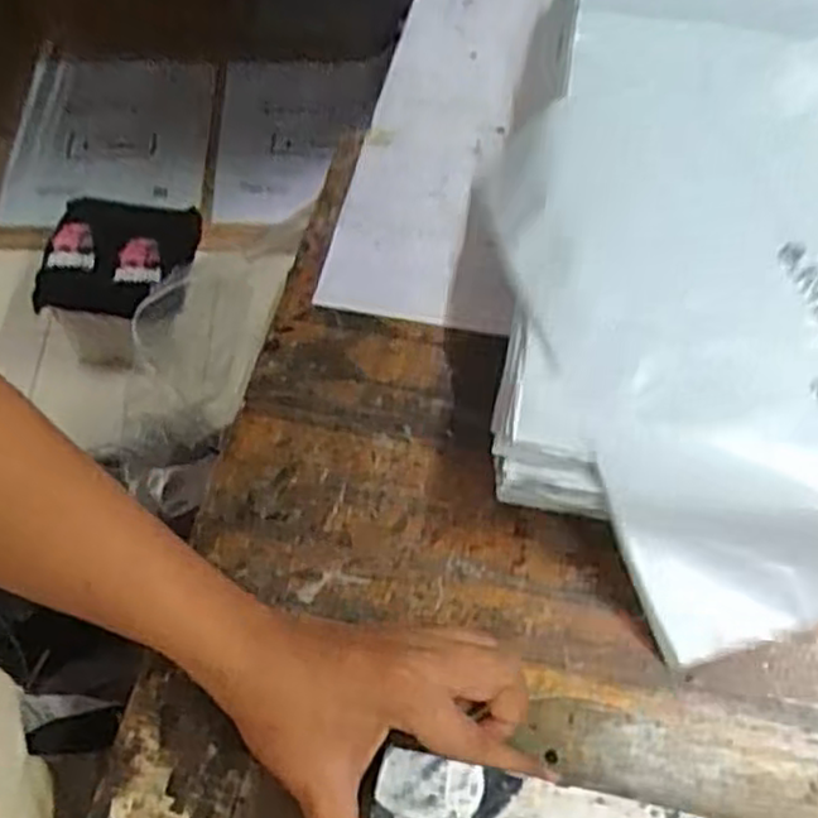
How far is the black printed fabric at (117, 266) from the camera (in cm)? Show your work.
Edge pixels: (42, 258), (195, 258)
Actual span ~ 25.7 cm
Span in the image = 195 - 42 = 153 px
Focal length ~ 880 px
Depth = focal length * actual span / span in the image = 880 * 25.7 / 153 = 147.8 cm
